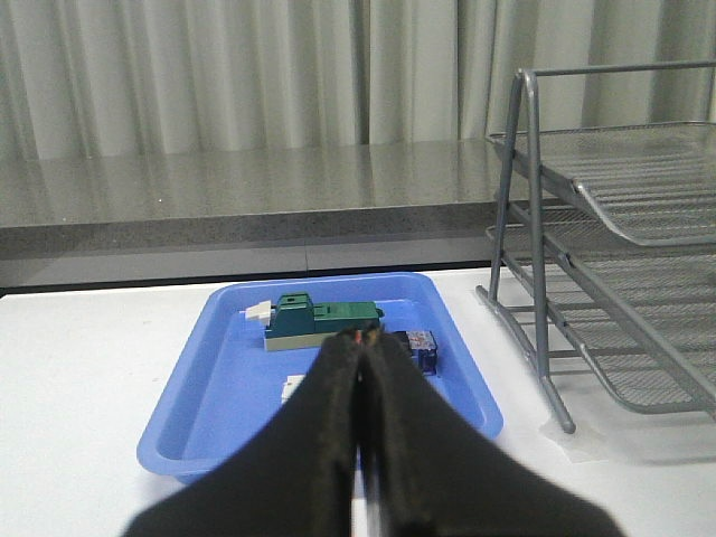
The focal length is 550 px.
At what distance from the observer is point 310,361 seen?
541 millimetres

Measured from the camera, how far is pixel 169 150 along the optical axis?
1.268 meters

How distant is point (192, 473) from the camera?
36.3cm

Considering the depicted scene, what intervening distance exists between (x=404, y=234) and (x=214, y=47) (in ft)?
2.335

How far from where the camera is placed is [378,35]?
119.3 cm

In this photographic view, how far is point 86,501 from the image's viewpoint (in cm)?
38.7

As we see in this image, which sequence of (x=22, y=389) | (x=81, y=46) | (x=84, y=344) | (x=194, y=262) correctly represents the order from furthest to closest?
(x=81, y=46)
(x=194, y=262)
(x=84, y=344)
(x=22, y=389)

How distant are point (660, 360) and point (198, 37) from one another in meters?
1.165

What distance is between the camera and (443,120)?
1263 millimetres

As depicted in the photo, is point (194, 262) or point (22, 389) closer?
point (22, 389)

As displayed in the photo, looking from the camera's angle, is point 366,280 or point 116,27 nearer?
point 366,280

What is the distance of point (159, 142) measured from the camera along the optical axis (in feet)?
4.221

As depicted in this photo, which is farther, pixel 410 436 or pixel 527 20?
pixel 527 20

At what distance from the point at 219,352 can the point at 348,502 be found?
20.37 inches

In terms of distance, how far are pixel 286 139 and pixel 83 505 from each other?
975 mm

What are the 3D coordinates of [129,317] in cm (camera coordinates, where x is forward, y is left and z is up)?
(66.9, 27.9, -8.9)

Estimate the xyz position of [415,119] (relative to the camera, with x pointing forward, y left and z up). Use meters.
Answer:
(1.253, -0.129, 0.284)

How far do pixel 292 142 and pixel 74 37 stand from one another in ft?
1.703

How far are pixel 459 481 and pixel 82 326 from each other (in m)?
0.682

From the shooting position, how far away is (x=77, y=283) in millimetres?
767

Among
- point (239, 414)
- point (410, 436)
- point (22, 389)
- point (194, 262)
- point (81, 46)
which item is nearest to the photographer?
point (410, 436)

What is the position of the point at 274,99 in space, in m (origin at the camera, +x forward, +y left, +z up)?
(1.243, 0.191, 0.327)

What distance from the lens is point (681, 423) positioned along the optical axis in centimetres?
43.0
